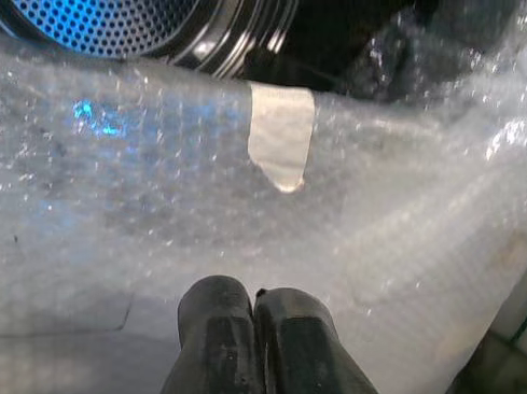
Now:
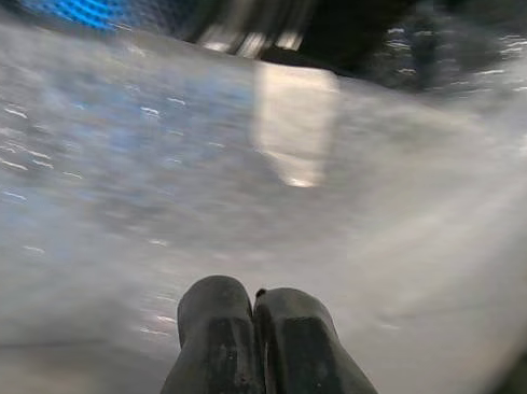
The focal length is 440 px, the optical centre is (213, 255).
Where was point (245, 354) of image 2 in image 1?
on the gripper
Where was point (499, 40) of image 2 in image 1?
[459, 53]
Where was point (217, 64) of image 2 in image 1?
[214, 89]
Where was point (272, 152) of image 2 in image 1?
[262, 163]
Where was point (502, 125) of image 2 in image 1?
[465, 130]
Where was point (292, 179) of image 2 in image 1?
[281, 185]
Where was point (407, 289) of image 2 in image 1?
[383, 278]
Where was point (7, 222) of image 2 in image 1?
[38, 230]
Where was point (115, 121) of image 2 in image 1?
[128, 141]
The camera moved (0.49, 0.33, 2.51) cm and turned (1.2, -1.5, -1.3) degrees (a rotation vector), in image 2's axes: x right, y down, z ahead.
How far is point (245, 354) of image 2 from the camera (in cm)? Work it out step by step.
Match in image 1: it moves with the camera, so can't triangulate
Depth ≈ 6.6 cm
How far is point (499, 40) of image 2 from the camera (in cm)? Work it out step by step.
Match in image 1: (459, 53)
Lens distortion: small
Corrected for the turn = (459, 53) rotated by (-1.2, 1.5, 1.3) degrees = (476, 67)
Shift in y = 67 − 40 = 27 px
Pixels from centre = 67 − 255 = -188 px
Depth = (focal length × move down − pixels from centre × move ahead) ÷ shift = (440 × 0.33 − (-188) × 2.51) ÷ 27 = (145.2 − (-471.88)) ÷ 27 = 617.08 ÷ 27 = 22.9 cm
